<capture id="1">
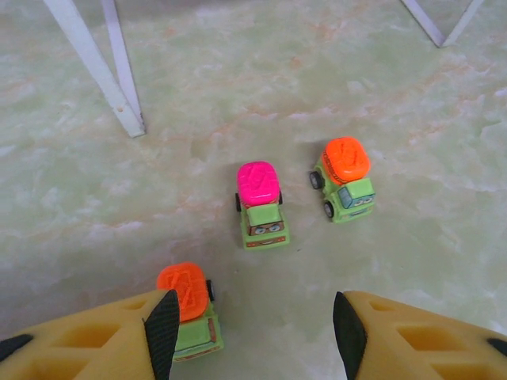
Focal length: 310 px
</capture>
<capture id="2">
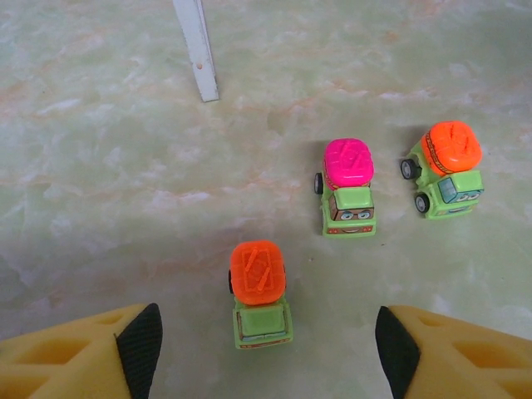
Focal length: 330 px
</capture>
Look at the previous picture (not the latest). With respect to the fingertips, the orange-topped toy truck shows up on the right side of the frame.
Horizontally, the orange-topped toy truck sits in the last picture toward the right.
